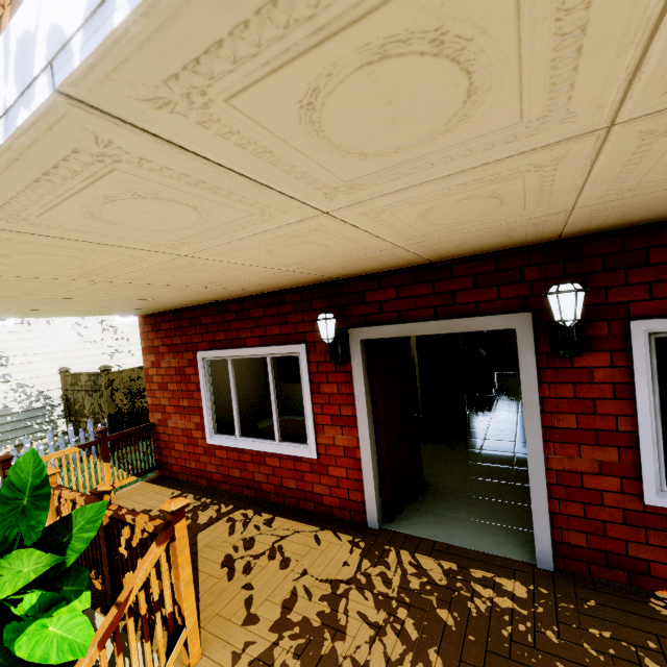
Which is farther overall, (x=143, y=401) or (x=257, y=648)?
(x=143, y=401)

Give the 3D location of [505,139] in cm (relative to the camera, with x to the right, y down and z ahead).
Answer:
(52, -59, 100)

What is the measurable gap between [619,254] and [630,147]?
1.80 meters

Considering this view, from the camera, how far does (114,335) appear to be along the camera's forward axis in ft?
42.5

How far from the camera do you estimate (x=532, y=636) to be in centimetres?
233

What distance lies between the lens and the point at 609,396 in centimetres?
262

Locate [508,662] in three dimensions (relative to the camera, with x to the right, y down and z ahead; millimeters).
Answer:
(1137, 2141, 2172)

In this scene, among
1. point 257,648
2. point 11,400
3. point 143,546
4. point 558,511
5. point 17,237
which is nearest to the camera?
point 17,237

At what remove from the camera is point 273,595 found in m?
2.91

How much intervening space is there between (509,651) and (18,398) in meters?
13.7

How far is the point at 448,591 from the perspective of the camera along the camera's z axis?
2771mm

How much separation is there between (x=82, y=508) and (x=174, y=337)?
3.39 metres

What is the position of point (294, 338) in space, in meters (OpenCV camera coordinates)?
(-0.48, 0.06, 4.13)

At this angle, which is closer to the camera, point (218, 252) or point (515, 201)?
point (515, 201)

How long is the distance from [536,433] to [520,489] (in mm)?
1850

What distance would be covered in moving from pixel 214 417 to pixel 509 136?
5.06m

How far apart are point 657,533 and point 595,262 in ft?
6.95

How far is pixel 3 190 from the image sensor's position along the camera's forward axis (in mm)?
1005

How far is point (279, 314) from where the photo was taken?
13.8ft

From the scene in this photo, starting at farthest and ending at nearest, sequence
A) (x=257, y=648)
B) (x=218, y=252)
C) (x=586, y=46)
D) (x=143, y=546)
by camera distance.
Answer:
(x=143, y=546) > (x=257, y=648) > (x=218, y=252) > (x=586, y=46)

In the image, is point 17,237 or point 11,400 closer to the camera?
point 17,237

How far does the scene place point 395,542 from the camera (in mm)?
3445

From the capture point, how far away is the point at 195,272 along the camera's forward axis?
254 centimetres
